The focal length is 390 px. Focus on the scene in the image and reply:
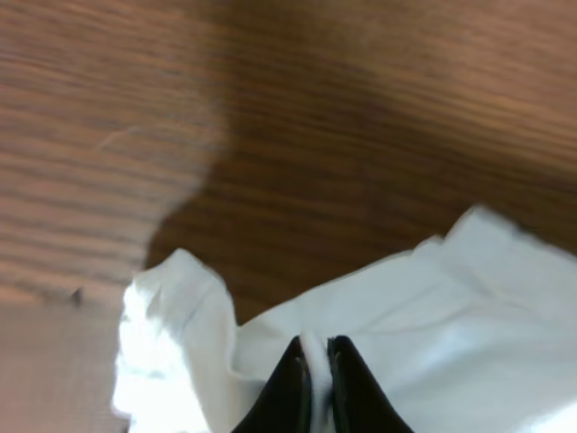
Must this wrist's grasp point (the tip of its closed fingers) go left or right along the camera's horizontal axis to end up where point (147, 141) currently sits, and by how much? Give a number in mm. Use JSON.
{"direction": "left", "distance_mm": 72}

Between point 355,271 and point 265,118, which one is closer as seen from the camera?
point 265,118

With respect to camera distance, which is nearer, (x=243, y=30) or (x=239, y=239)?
(x=243, y=30)

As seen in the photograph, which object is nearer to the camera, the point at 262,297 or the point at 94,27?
the point at 94,27

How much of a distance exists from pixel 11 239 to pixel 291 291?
0.133 metres

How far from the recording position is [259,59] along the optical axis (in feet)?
0.594

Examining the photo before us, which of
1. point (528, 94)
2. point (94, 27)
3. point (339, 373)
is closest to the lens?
point (339, 373)

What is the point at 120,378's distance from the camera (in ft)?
0.685

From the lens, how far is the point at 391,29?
18.2cm

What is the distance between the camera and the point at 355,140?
193mm

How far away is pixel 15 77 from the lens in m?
0.175

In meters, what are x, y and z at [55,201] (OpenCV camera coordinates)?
(-0.106, -0.007, 0.187)

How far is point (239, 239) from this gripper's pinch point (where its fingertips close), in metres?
0.111

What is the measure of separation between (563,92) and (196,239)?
0.208 meters

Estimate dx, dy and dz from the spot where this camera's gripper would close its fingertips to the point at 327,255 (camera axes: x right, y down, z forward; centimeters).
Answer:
(1.3, -1.3, 11.0)

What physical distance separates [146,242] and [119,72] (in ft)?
0.255

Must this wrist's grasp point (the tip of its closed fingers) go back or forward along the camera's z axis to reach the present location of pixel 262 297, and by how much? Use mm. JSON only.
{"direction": "forward", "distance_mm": 112}

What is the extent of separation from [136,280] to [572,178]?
9.53 inches

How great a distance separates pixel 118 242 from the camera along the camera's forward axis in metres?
0.194

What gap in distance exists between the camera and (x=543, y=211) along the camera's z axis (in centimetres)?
21.0

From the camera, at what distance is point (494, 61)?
0.189m

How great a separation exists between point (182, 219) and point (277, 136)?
0.061 meters

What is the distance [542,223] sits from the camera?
0.212 m

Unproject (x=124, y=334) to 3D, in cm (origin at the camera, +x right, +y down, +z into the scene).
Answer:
(-8.2, 6.0, 20.3)

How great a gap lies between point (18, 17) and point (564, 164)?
0.273 meters

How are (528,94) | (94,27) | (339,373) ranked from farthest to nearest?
(528,94) > (94,27) > (339,373)

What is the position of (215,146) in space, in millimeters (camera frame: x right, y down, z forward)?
(-34, -33, 188)
